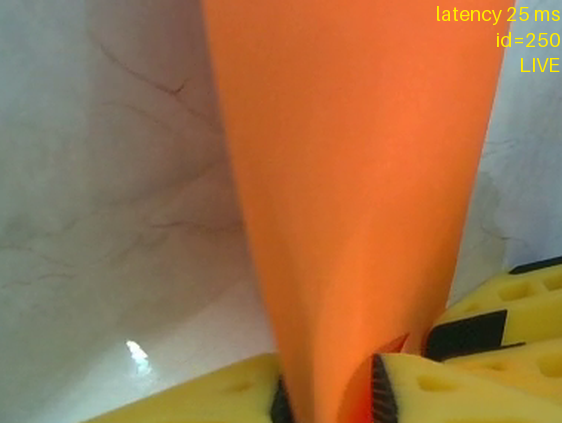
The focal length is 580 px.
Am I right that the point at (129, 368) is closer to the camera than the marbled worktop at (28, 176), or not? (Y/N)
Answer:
N.
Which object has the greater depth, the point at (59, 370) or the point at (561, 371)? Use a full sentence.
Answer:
Seen from the camera, of the point at (59, 370) and the point at (561, 371) the further one is the point at (561, 371).
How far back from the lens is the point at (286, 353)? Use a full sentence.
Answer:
The point at (286, 353) has a depth from the camera of 9.6 cm.
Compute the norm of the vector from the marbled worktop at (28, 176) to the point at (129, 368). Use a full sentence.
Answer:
The real-world distance between the marbled worktop at (28, 176) and the point at (129, 368) is approximately 3.9 cm.
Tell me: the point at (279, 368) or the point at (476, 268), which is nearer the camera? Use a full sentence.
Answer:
Comparing the point at (279, 368) and the point at (476, 268), the smaller distance from the camera belongs to the point at (279, 368).
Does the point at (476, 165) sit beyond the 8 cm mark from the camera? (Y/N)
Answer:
Y.
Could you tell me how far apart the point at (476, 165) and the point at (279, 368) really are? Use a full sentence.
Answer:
A string stretched from the point at (476, 165) to the point at (279, 368) would measure 9.1 cm.
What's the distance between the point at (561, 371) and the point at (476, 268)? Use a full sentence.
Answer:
The point at (561, 371) and the point at (476, 268) sit about 4.5 cm from each other.
